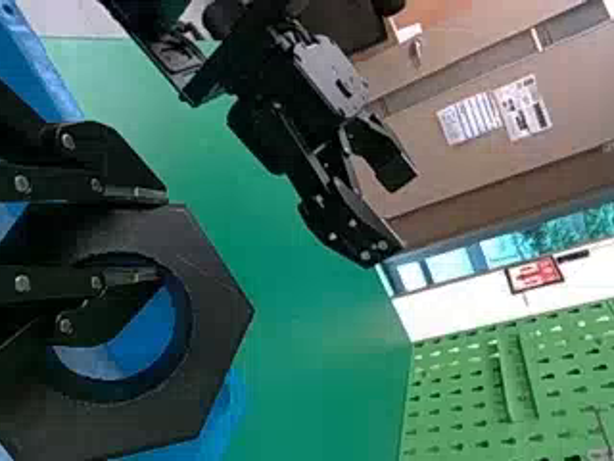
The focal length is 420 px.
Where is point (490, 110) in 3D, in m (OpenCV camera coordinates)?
(0.985, -0.645, 2.167)

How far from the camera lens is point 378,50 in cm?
231.5

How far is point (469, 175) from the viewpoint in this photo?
226.7cm

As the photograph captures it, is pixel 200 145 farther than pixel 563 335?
No

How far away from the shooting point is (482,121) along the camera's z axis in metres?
2.189

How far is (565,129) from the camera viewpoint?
6.798 feet

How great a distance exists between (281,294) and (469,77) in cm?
197.3

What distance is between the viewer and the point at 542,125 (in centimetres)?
210.1

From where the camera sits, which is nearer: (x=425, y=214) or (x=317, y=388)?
(x=317, y=388)

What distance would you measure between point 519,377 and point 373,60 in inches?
76.80

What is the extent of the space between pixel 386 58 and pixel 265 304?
205.1 cm

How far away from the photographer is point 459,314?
134.4 cm

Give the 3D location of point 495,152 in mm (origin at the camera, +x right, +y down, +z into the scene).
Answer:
(1032, -425, 2200)

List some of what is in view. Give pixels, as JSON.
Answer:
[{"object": "black hexagonal nut", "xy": [212, 333]}]

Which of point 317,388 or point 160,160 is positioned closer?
point 160,160

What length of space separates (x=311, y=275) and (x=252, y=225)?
0.187 metres

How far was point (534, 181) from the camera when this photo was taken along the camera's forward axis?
219.1 cm

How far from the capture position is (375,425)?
0.799 metres
